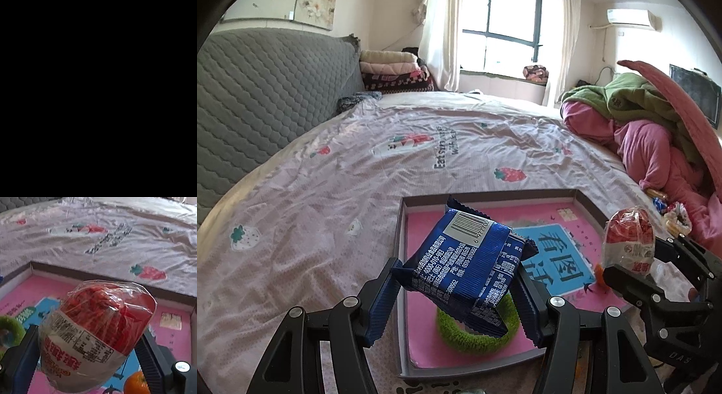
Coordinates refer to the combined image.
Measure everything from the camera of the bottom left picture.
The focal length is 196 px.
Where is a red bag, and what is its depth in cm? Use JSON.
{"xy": [100, 326], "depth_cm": 9.2}
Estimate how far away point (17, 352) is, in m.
0.088
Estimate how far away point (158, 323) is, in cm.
25.7
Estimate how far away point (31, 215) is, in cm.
69.0
